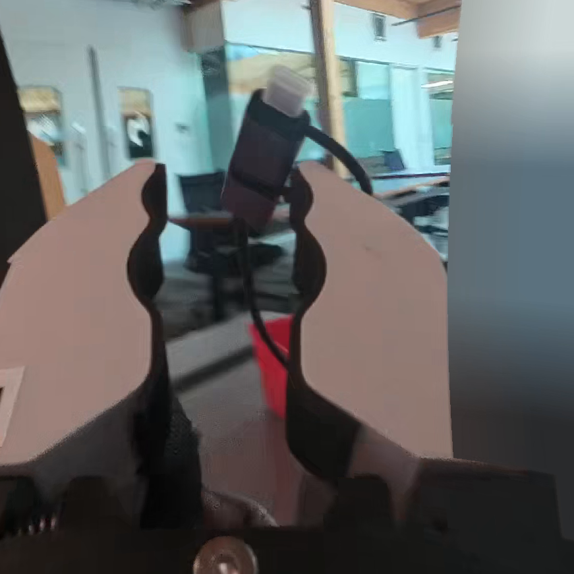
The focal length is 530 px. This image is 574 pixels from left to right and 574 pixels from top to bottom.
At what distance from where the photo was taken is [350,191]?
0.124m

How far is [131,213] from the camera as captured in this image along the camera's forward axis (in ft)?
0.360

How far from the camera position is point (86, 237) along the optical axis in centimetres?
10.4

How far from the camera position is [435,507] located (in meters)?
0.064

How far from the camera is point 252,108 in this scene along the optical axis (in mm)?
125

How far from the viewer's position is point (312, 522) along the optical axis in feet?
0.193
